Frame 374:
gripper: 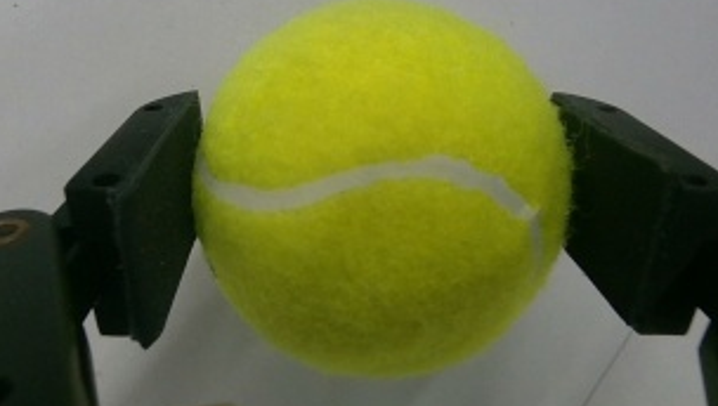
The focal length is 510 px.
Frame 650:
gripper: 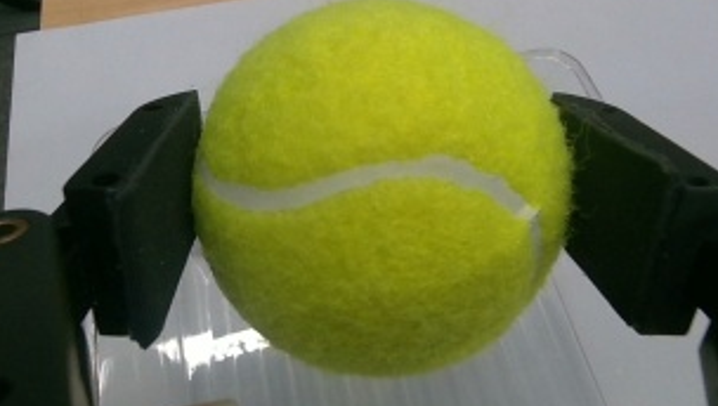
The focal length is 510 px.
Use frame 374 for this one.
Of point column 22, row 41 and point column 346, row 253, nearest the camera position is point column 346, row 253.
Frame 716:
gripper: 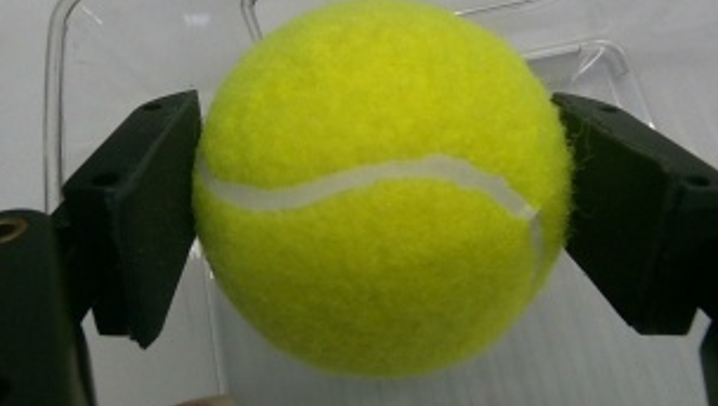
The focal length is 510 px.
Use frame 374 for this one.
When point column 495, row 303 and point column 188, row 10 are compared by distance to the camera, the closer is point column 495, row 303.
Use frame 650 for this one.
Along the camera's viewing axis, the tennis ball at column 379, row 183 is 3 in out.
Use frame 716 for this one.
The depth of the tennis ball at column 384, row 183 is 3 in.
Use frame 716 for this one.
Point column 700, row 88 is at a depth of 6 in.
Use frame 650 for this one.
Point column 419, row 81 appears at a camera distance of 3 in.
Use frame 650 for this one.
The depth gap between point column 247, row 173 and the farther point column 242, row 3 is 7 in.
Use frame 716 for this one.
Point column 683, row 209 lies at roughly 3 in from the camera.
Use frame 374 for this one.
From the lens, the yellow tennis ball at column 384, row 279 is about 3 in away.
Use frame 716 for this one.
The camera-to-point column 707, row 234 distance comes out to 3 in.
